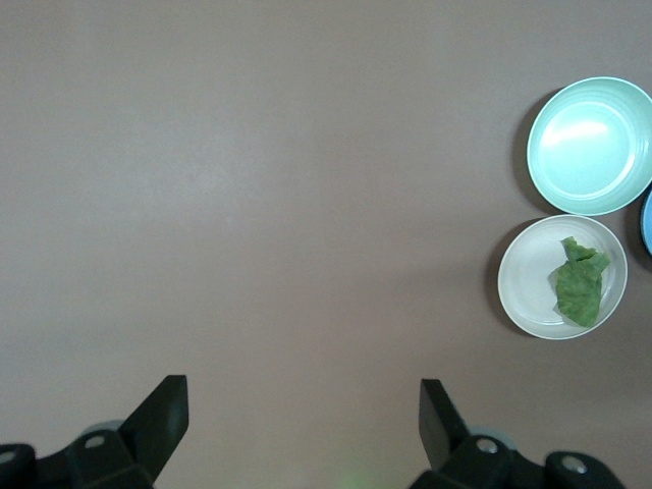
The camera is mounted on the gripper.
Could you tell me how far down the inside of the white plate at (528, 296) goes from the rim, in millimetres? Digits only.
22
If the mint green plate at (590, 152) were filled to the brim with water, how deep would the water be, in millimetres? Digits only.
18
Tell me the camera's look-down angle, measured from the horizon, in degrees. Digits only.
82
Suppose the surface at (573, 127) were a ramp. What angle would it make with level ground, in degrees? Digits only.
2
